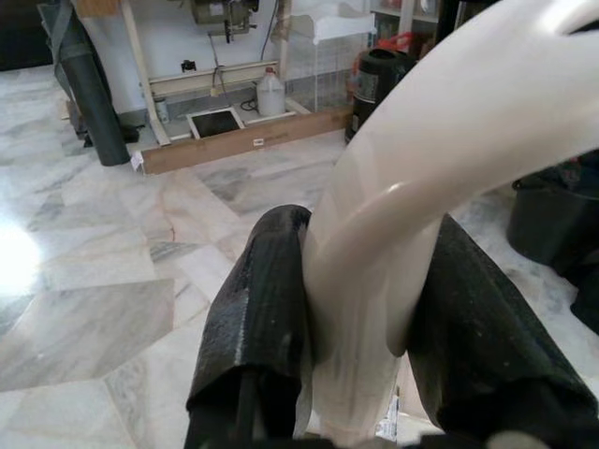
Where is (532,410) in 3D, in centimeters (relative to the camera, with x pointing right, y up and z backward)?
(5.0, -4.1, -8.2)

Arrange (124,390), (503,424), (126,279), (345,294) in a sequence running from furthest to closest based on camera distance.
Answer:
1. (126,279)
2. (124,390)
3. (503,424)
4. (345,294)

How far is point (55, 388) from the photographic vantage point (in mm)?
876

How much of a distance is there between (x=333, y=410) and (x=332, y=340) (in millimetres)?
31

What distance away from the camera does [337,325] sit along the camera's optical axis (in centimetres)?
6.7

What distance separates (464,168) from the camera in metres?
0.077

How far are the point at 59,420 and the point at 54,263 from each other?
0.559 m

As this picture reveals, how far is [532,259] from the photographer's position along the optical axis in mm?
1168

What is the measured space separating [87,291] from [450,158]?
1.244 meters

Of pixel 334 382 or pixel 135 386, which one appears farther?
pixel 135 386

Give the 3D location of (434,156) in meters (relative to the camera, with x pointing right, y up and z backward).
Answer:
(0.028, 0.013, -0.079)

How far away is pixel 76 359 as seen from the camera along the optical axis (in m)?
0.933

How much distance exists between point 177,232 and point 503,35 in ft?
4.385

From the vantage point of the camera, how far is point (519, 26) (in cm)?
7.3

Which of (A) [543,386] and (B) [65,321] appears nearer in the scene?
(A) [543,386]

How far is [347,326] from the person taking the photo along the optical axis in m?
0.067

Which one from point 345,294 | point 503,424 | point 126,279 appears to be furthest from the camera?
point 126,279

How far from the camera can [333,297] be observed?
0.064 metres

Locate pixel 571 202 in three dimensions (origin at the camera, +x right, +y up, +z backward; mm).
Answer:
(711, 43, -992)

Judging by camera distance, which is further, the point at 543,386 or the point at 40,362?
the point at 40,362

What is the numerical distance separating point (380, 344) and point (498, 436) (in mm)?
41

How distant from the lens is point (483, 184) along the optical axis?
0.081 metres

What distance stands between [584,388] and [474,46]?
7.9 centimetres
